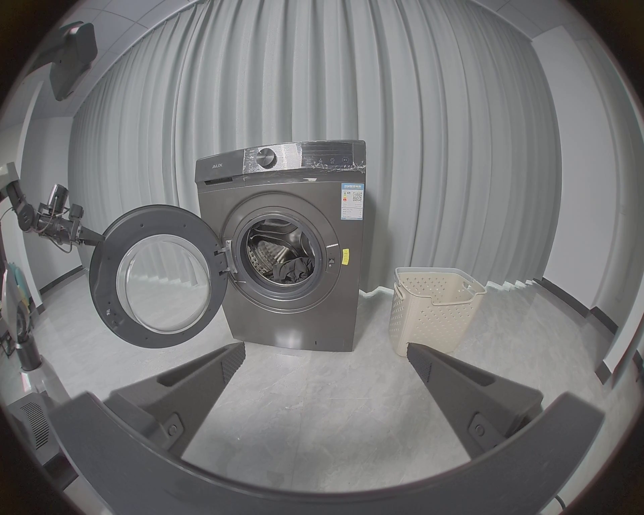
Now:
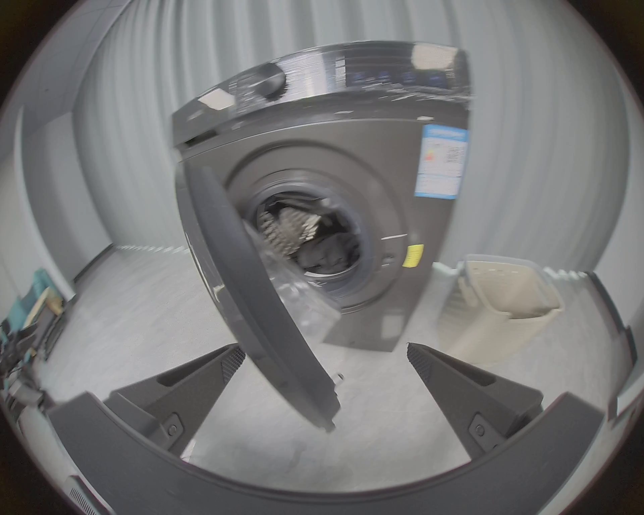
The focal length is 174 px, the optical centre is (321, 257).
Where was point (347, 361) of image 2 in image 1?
[313, 362]
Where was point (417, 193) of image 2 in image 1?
[341, 218]
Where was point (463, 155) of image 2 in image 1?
[361, 196]
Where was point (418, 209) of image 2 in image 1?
[343, 227]
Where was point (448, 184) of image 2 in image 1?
[356, 212]
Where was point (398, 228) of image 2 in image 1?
[334, 241]
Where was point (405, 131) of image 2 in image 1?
[332, 186]
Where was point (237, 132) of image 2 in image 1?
[244, 182]
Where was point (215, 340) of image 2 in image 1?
[193, 351]
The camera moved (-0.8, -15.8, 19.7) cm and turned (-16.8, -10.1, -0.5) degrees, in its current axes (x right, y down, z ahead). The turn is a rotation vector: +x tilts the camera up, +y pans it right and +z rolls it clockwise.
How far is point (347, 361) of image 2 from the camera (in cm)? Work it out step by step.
Match in image 1: (313, 362)
Lens distortion: too large to triangulate
Depth ≈ 60.7 cm
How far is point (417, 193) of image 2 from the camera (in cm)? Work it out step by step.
Match in image 1: (341, 218)
Lens distortion: too large to triangulate
Depth ≈ 25.3 cm
